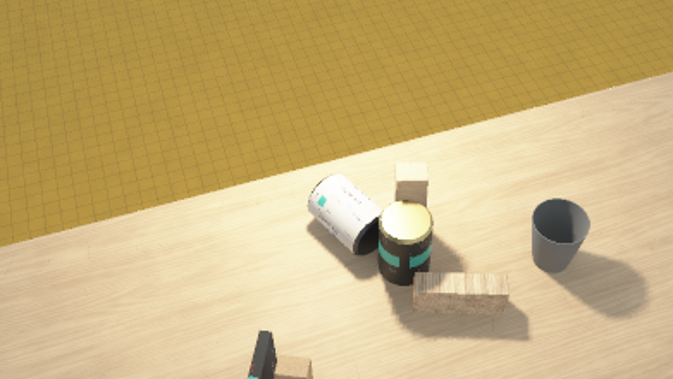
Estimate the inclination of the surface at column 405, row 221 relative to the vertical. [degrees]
About 90 degrees.
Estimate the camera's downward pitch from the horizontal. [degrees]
About 51 degrees.
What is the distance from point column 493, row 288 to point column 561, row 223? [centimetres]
About 16 cm.
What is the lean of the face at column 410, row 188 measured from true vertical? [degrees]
About 2 degrees.
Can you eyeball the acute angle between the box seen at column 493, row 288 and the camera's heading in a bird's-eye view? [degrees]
About 84 degrees.
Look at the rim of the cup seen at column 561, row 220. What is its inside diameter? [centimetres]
About 8 cm.
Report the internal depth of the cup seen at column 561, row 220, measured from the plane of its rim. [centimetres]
About 8 cm.
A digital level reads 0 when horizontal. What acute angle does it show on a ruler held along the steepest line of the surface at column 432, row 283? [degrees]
About 1 degree.
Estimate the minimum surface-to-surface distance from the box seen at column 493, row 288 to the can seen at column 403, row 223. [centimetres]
About 1 cm.
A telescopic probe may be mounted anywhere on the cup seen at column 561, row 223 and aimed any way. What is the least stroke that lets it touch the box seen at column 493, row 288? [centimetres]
About 6 cm.
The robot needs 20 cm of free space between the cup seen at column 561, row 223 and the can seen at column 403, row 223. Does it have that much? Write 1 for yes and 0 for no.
0
